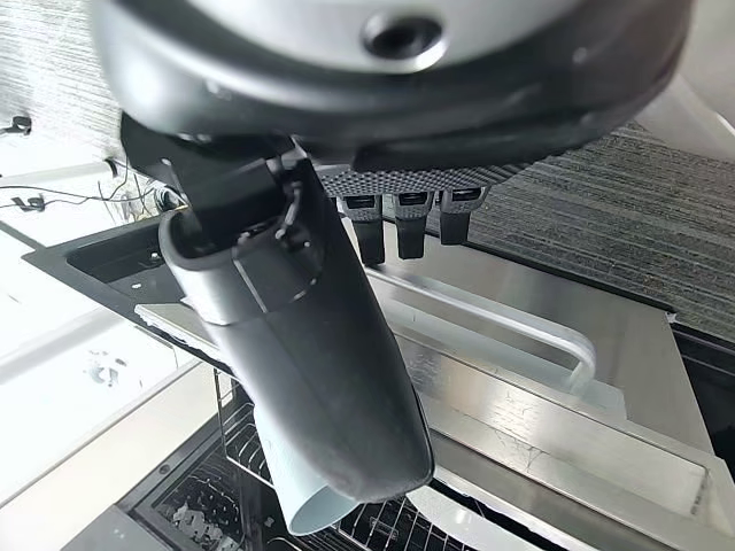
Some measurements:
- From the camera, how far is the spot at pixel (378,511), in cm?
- 45.8 cm
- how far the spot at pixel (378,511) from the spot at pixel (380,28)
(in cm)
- 53.2 cm
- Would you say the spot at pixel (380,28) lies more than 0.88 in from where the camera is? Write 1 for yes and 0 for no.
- 1
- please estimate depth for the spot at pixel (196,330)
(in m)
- 0.197 m
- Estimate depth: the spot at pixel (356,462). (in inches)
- 3.3 in
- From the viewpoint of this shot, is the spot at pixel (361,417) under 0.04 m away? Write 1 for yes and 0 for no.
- 0
